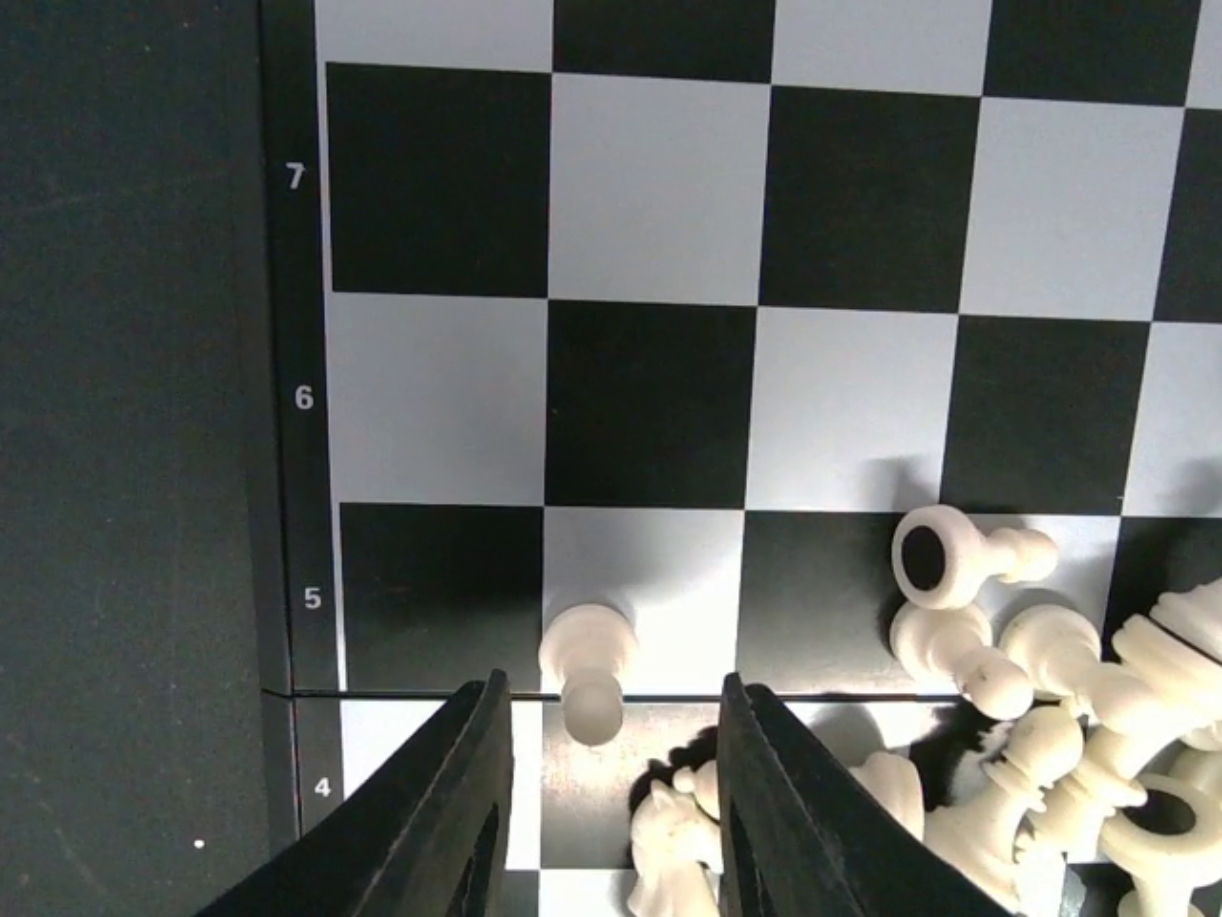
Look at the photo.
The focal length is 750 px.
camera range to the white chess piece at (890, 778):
0.11 m
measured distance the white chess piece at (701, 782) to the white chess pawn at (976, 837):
0.04 m
